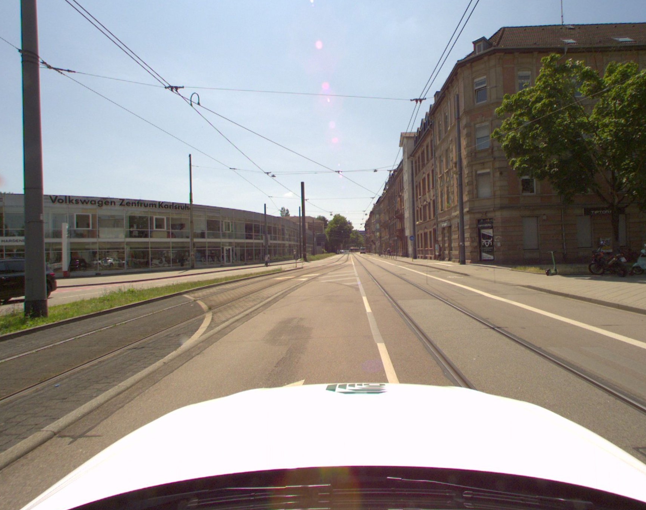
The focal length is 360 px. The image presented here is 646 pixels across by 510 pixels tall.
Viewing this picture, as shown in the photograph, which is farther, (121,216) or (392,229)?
(392,229)

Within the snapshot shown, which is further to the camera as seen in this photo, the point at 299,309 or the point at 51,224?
the point at 51,224

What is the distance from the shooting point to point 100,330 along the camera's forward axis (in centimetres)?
792

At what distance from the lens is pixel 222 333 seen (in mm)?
6877

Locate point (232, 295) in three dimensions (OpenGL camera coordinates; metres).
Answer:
(-3.17, -1.42, -13.38)

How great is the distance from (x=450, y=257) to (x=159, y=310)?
93.2 ft

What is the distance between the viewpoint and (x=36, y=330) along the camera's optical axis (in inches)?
309

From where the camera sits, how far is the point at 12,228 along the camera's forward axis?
37332mm

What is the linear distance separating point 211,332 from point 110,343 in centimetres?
163

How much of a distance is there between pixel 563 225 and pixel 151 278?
30.9 meters

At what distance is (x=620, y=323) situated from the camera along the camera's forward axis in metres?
6.66

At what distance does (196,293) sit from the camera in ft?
47.1

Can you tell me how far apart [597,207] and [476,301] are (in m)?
21.8

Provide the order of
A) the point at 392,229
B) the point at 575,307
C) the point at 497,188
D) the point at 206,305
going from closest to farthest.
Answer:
the point at 575,307 → the point at 206,305 → the point at 497,188 → the point at 392,229

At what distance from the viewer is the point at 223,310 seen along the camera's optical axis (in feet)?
32.1

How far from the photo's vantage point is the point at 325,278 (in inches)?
785

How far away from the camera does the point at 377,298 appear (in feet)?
37.3

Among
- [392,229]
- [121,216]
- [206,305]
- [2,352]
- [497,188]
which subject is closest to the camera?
[2,352]

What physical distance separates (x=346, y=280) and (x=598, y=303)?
36.8 ft

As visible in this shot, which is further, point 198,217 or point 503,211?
point 198,217

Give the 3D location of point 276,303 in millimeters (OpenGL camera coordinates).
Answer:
(-1341, -1399, -10934)

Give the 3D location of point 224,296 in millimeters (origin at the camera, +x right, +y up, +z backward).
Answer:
(-3462, -1439, -13385)

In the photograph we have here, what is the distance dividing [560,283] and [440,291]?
4776 mm
